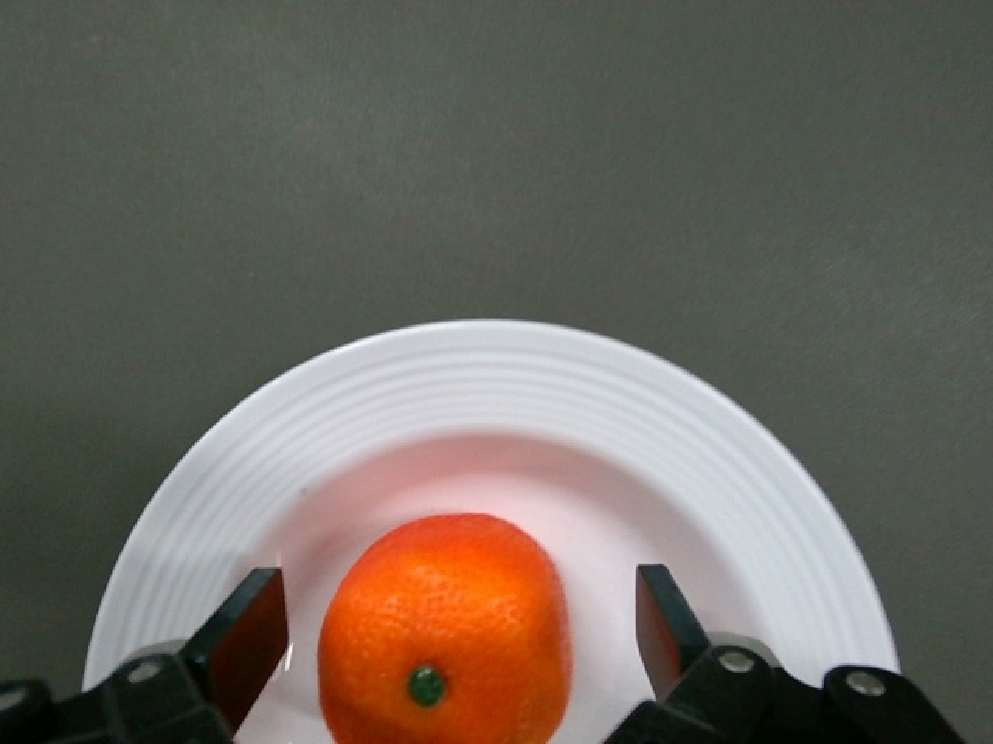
Laterally, the plate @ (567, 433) lies away from the gripper tips by 0.03 meters to the right.
The gap from the gripper tips to the orange is around 0.03 meters.
The camera sees the plate at a depth of 0.17 meters.
To be aimed dead at the plate, I should move in my camera view up.
